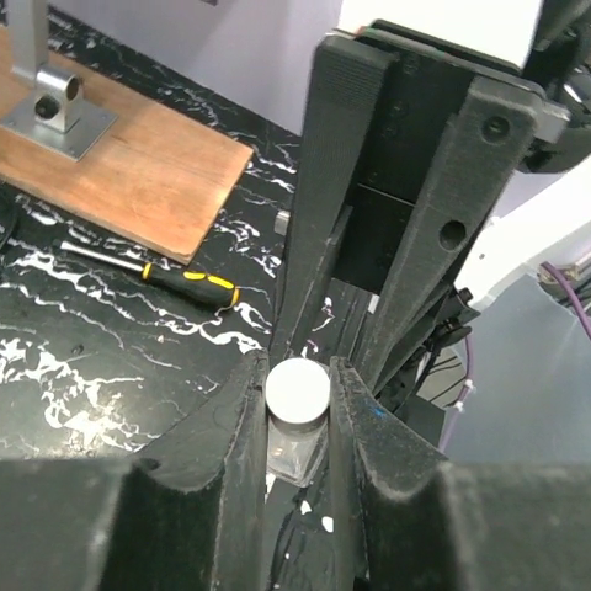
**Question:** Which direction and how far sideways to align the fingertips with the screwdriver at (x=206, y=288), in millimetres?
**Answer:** left by 106mm

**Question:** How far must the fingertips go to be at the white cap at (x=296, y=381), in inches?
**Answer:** 1.0in

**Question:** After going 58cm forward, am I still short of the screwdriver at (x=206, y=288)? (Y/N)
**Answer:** N

